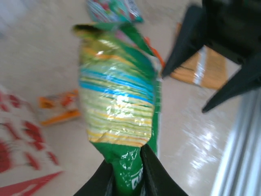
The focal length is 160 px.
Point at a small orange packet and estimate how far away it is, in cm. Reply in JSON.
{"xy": [56, 108], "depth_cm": 38.8}
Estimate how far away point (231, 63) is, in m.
0.466
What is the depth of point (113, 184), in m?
0.066
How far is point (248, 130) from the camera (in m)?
0.401
